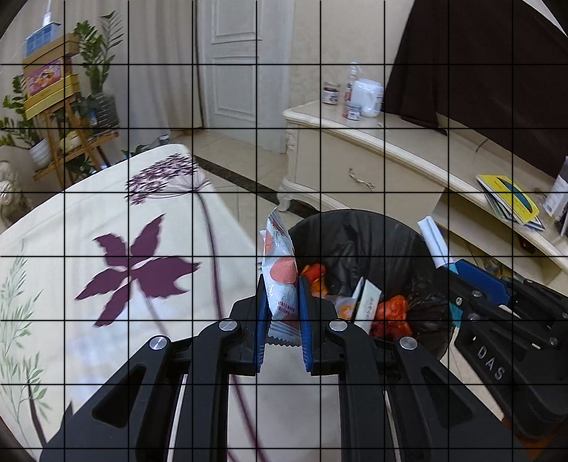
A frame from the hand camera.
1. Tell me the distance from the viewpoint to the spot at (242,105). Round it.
61 inches
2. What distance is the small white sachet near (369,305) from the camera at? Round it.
12 inches
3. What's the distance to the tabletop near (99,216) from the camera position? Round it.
9 inches
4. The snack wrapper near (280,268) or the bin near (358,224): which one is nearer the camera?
the snack wrapper
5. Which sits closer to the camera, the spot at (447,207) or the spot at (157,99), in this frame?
the spot at (447,207)
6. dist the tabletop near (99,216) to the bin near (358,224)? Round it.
15 inches
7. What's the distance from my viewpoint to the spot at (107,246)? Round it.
7 inches
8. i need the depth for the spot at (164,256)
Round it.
7 inches
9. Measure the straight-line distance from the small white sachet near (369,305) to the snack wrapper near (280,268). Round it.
10 inches
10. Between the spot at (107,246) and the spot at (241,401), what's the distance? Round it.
8 inches
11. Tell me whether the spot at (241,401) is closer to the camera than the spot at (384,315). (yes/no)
yes
